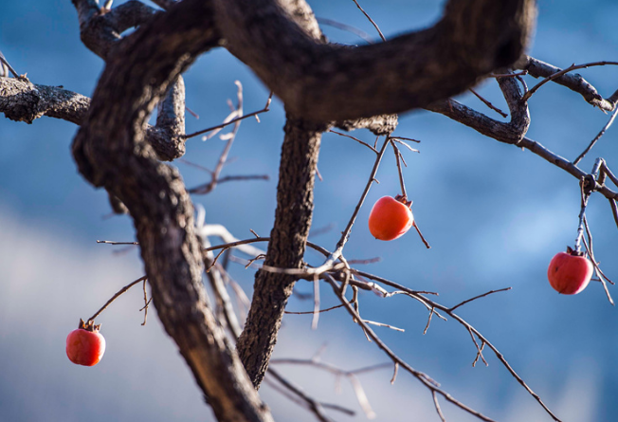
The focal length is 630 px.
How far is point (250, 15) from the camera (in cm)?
56.5
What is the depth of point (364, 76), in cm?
53.5
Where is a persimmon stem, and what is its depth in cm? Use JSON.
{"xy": [399, 169], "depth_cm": 86.0}
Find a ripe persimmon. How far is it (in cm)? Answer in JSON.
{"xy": [390, 218], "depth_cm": 92.0}
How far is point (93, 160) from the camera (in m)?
0.590
